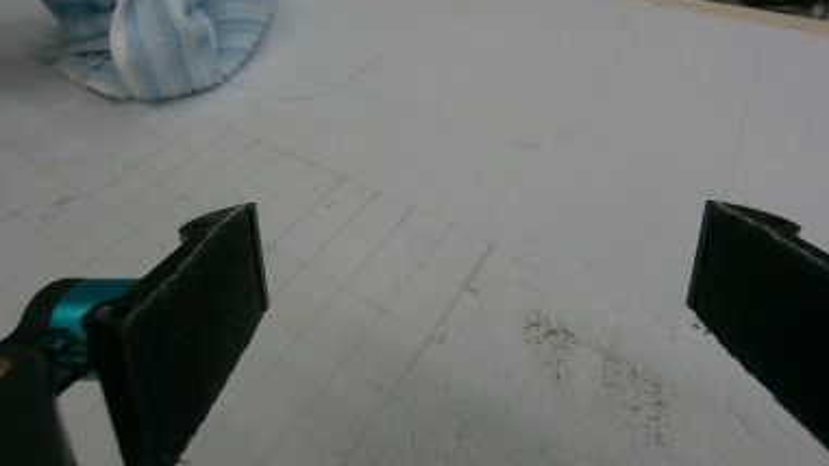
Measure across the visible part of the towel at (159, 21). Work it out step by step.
Physical span ≈ 12.3 cm
Opposite edges: (62, 21), (266, 21)
Span in the image = 266 - 62 = 204 px
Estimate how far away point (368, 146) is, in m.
0.24
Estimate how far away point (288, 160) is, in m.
0.23
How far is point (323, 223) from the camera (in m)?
0.20
